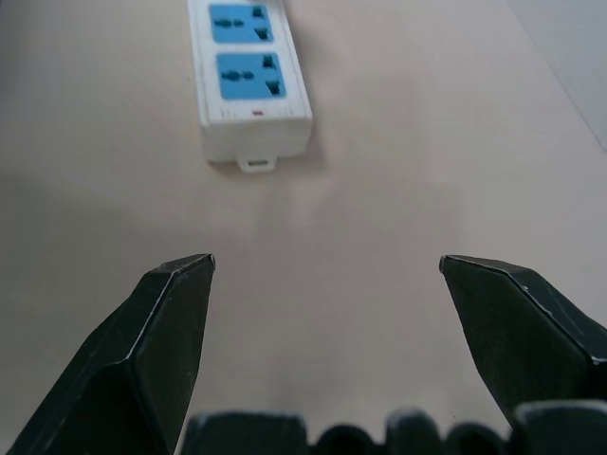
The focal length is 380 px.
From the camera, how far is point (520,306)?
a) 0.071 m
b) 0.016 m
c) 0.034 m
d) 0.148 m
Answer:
a
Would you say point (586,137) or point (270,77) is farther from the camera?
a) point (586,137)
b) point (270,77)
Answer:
a
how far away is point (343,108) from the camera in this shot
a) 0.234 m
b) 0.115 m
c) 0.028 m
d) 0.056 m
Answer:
a
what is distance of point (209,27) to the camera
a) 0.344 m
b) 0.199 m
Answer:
b
